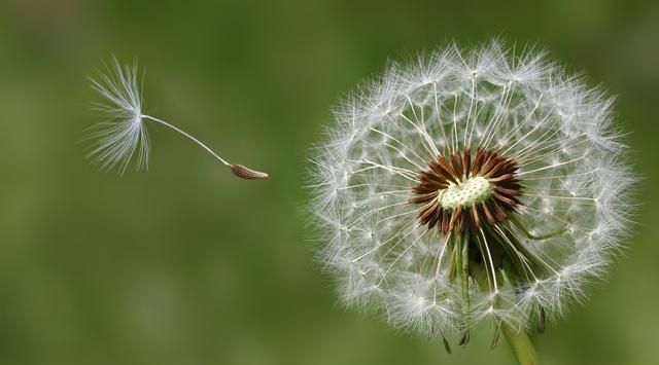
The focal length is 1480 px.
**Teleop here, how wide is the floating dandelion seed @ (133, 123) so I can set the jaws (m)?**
0.011 m

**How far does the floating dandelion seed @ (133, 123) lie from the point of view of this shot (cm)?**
17.2 cm

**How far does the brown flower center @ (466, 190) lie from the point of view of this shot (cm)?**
16.1 cm

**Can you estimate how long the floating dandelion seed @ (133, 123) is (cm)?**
2.3 cm

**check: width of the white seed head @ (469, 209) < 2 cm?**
no

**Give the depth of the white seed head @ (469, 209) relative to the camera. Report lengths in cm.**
16.0 cm

